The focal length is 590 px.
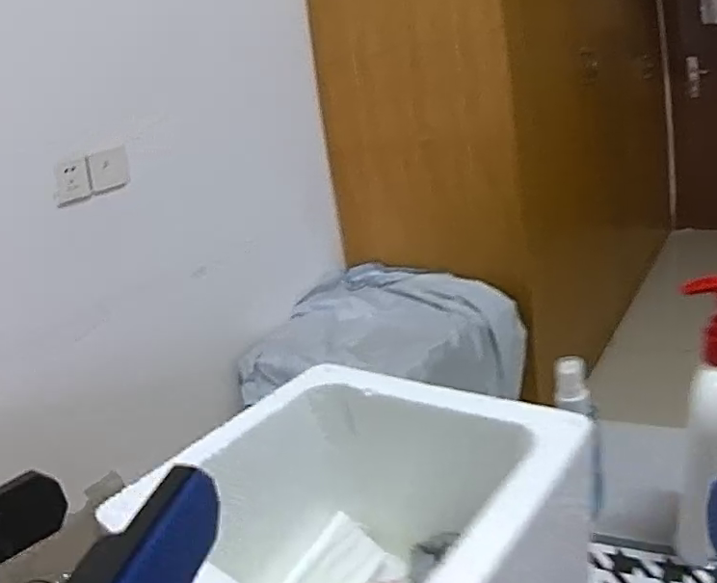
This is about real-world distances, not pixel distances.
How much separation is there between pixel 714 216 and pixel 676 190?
0.31 metres

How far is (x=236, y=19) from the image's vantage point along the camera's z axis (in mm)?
1377

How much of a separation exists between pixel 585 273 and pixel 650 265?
1.26 meters

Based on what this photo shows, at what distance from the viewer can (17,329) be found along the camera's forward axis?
1.03m

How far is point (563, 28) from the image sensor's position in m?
1.60

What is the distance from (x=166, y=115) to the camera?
1.26m

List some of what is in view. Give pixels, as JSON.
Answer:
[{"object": "small clear spray bottle", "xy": [572, 384]}]

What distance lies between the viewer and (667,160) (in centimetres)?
323.8

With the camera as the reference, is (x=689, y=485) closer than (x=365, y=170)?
Yes

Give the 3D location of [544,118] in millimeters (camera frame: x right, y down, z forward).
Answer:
(495, -477, 1503)

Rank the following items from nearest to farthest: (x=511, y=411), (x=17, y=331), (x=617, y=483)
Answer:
(x=511, y=411), (x=617, y=483), (x=17, y=331)

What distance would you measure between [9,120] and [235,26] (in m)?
0.64

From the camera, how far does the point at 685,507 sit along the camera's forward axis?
1.031ft

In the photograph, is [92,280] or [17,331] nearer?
[17,331]

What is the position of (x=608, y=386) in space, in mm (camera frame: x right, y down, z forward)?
(860, 334, 1900)

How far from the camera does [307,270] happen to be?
1683 mm

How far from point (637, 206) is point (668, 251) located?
0.75 meters

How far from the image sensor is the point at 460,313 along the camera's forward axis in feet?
4.65
